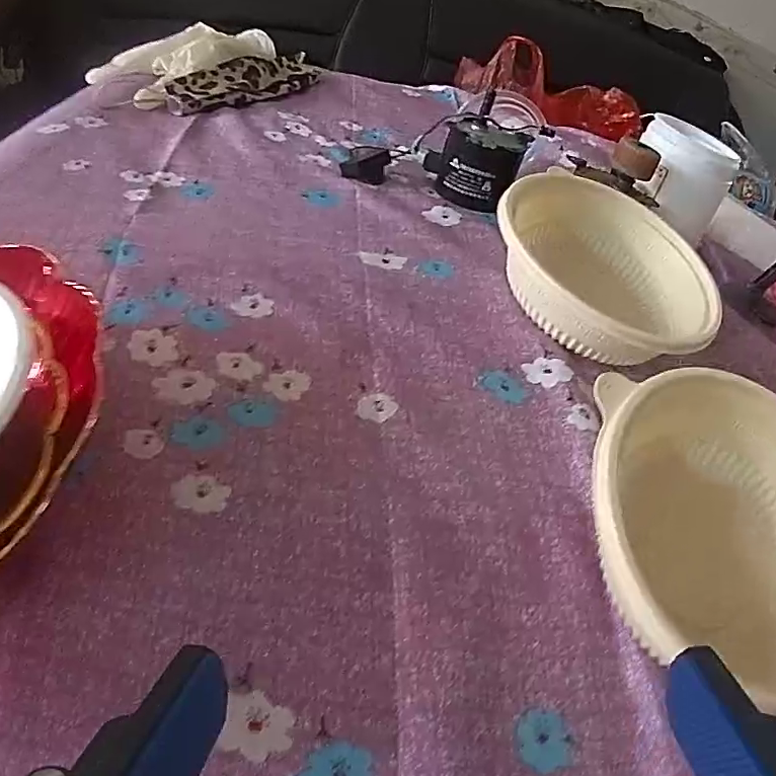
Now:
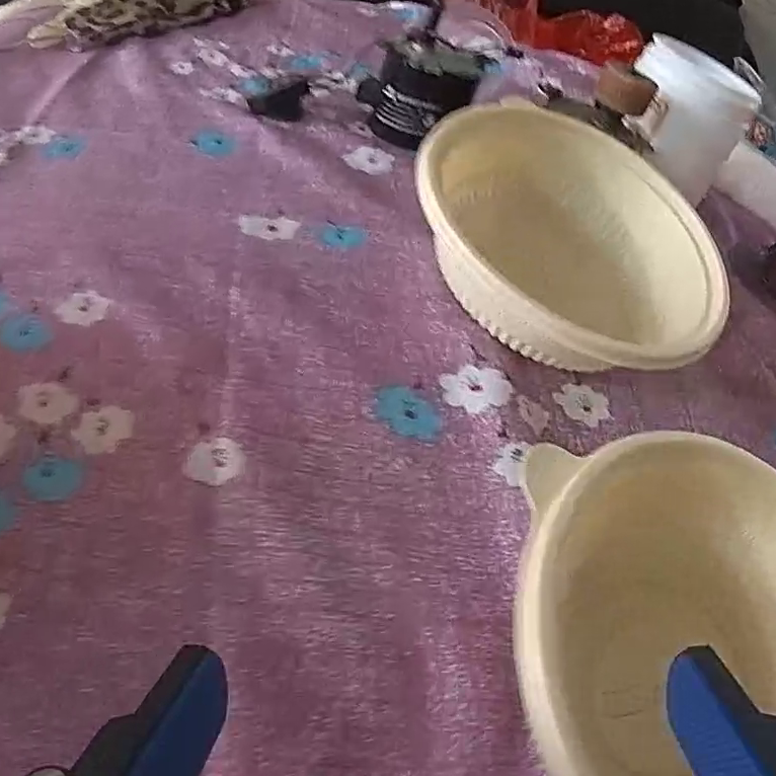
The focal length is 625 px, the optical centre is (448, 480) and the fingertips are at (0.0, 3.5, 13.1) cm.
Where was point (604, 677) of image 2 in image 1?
[662, 549]
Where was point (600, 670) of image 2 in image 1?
[655, 548]
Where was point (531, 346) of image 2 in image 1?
[583, 344]
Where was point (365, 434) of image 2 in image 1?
[476, 397]
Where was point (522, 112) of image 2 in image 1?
[562, 179]
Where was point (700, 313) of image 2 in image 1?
[701, 319]
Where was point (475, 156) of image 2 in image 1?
[532, 211]
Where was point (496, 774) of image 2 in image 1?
[595, 611]
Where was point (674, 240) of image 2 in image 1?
[678, 270]
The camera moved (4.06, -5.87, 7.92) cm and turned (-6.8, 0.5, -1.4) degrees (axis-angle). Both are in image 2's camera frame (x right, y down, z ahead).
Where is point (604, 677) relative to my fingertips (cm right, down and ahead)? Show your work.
Match in image 1: (662, 549)
Lens distortion: small
Without the rotation = (662, 549) rotated by (6.8, -0.5, 1.4) degrees = (654, 480)
Parallax in y = 480 - 677 = -197 px
Pixels from centre = 480 - 480 = 0 px
Depth = (focal length * move down - pixels from centre * move ahead) / parallax = (625 * (-5.87) - 0 * 7.92) / (-197) = (-3668.75 - 0) / (-197) = -3668.75 / (-197) = 18.6 cm
Right of the camera ≈ 4.9 cm
Down from the camera ≈ 6.2 cm
From the fingertips = (right, down, depth) - fingertips = (4.9, 6.2, 18.6) - (0.0, 3.5, 13.1) = (4.9, 2.7, 5.5) cm
Would the fingertips close on that exact spot? no
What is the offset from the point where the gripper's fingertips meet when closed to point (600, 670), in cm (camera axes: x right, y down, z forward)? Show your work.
Match in image 1: (655, 548)
Lens distortion: small
Without the rotation = (655, 548) rotated by (6.8, -0.5, 1.4) degrees = (647, 478)
Parallax in y = 478 - 670 = -192 px
Pixels from centre = 478 - 480 = -2 px
Depth = (focal length * move down - pixels from centre * move ahead) / parallax = (625 * (-5.87) - (-2) * 7.92) / (-192) = (-3668.75 - (-15.84)) / (-192) = -3652.91 / (-192) = 19.0 cm
Right of the camera ≈ 4.9 cm
Down from the camera ≈ 6.1 cm
From the fingertips = (right, down, depth) - fingertips = (4.9, 6.1, 19.0) - (0.0, 3.5, 13.1) = (4.9, 2.6, 5.9) cm
Would the fingertips close on that exact spot? no
